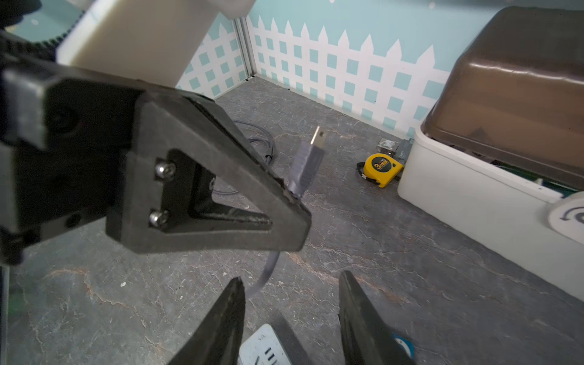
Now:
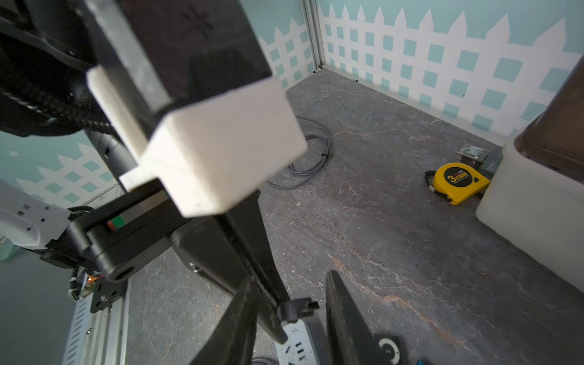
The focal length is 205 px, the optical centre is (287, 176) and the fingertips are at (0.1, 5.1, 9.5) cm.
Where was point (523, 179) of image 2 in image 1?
[430, 156]
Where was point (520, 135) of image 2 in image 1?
[423, 122]
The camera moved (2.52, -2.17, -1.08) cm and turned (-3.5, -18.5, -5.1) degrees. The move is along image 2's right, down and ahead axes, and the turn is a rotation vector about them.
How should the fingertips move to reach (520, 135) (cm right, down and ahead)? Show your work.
Same point in image 1: (423, 122)
Lens distortion: small
Corrected for the turn = (423, 122) rotated by (3.5, 18.5, 5.1) degrees = (563, 107)
Disparity in x = 563 - 520 = 43 px
Pixels from centre = 563 - 287 = 276 px
Depth = (focal length * move right - pixels from centre * move ahead) / disparity = (205 * 2.52 - 276 * (-1.08)) / 43 = (516.6 - (-298.08)) / 43 = 814.68 / 43 = 18.9 cm
Right of the camera ~ 21.6 cm
Down from the camera ~ -3.6 cm
Offset = (right, down, depth) - fingertips = (21.6, -3.6, 18.9) - (0.1, 5.1, 9.5) = (21.5, -8.7, 9.4) cm
Would closing now pinch that exact spot? no
